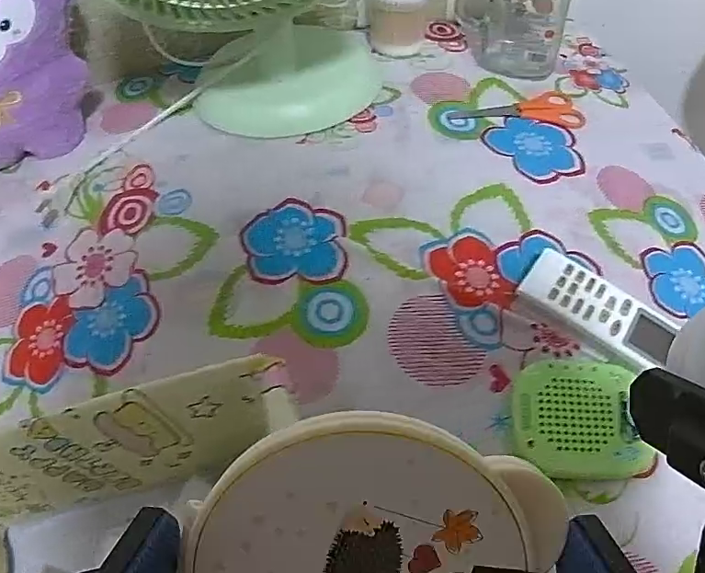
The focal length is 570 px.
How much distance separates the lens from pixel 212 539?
10.4cm

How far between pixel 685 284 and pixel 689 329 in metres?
0.286

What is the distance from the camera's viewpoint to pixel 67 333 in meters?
0.349

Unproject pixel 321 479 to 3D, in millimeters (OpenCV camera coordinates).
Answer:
(-6, 37, 105)

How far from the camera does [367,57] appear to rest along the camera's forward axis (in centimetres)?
50.1

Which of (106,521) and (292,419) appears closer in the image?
(292,419)

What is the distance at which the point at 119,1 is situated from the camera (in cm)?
32.8

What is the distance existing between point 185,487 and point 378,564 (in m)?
0.183

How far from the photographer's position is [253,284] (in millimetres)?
367

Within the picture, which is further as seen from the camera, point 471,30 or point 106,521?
point 471,30

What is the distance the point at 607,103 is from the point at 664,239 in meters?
0.179

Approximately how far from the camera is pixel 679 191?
0.422 m

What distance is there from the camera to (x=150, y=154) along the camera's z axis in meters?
0.455

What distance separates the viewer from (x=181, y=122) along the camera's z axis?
0.480m

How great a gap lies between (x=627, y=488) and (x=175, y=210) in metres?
0.363

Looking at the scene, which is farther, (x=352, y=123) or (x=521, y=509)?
(x=352, y=123)

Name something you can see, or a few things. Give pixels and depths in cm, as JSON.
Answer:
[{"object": "round cream case", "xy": [359, 567], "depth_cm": 10.3}, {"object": "pale yellow storage box", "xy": [140, 430], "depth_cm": 22.6}]

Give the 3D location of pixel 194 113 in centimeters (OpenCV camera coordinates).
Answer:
(-14.4, -16.1, 48.9)
